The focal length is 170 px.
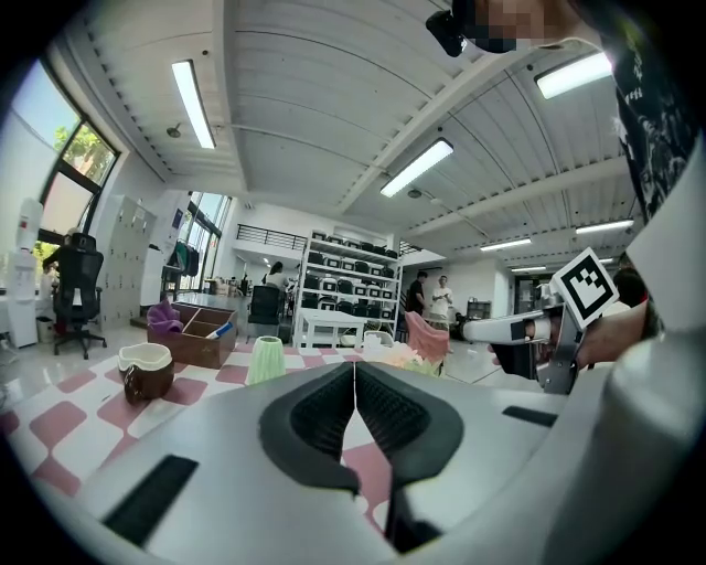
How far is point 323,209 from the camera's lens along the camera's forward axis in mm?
3320

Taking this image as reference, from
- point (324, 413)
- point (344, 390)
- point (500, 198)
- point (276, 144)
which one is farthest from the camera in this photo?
point (500, 198)

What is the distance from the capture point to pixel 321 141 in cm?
177.7

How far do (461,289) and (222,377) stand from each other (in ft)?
19.574

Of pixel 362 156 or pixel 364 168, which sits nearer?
pixel 362 156

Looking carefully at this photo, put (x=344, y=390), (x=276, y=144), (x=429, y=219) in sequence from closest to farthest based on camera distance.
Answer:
1. (x=344, y=390)
2. (x=276, y=144)
3. (x=429, y=219)

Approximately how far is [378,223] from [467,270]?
343.7 cm

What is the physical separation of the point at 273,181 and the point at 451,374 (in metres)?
4.463

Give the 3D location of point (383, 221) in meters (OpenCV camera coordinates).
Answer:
(0.730, -1.460, 3.836)

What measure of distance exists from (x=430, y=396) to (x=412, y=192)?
2528 mm

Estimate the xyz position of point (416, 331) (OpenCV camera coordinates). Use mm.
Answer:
(914, 719, 2261)

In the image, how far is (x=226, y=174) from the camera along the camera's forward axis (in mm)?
2390

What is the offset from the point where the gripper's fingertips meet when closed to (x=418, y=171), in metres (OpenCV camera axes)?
(0.768, -1.359, 1.575)

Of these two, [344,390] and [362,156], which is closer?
[344,390]

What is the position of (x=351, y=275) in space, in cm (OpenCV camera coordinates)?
(-3.1, -12.3, 311.9)

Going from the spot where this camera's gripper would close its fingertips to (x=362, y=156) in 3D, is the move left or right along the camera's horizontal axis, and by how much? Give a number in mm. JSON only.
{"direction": "right", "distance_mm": 122}

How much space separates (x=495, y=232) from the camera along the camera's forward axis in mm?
3162

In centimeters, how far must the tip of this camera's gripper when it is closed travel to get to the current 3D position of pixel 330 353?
47.7

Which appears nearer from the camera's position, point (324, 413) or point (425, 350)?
point (324, 413)

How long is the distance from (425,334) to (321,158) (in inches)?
116.57

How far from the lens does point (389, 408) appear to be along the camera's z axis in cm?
7.2

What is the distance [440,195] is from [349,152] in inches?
67.49

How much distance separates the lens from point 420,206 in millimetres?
2991

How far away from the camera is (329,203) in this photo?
10.964ft

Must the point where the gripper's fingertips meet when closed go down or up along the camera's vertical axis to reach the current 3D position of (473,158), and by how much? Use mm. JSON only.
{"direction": "up", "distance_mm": 1665}

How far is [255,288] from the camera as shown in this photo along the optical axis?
2619 millimetres

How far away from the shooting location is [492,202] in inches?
85.62
